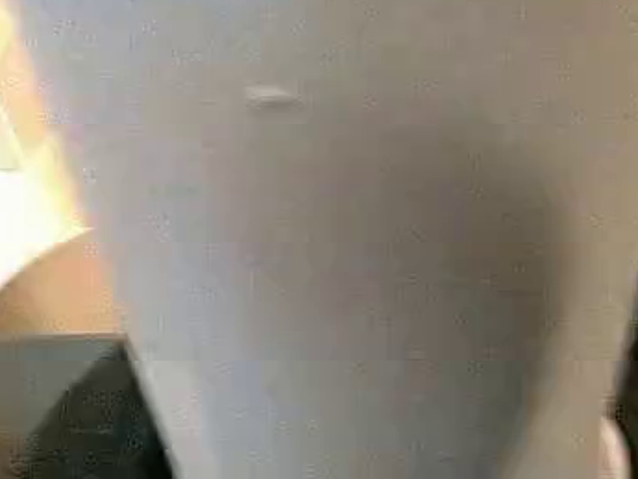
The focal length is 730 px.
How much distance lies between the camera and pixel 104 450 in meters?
0.07

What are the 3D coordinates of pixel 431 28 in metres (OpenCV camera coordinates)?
(0.006, -0.011, 0.038)

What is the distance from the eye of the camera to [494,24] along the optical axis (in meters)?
0.04

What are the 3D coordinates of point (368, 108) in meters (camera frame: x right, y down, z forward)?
(0.003, -0.007, 0.040)

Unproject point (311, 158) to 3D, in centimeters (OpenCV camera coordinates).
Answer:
(0.0, -0.5, 4.2)

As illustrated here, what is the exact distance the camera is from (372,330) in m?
0.05

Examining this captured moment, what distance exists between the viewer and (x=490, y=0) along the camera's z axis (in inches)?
1.49

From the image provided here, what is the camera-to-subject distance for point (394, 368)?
0.161ft

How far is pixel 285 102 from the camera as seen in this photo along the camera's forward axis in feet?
0.13

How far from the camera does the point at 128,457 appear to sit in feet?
0.24

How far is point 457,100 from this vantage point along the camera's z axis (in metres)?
0.04

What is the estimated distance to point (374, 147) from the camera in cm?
4.2
